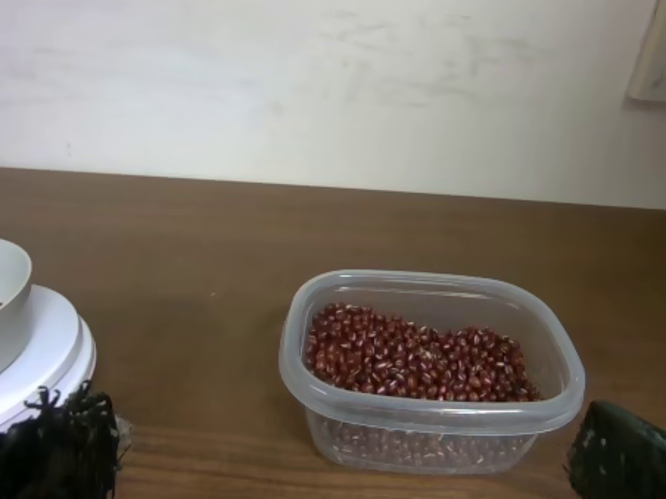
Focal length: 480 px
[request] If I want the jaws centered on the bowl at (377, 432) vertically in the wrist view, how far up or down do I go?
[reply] You need 11.6 cm down.
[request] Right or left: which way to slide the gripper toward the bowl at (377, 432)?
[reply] Right!
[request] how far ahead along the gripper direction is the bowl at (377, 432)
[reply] 11.0 cm forward.
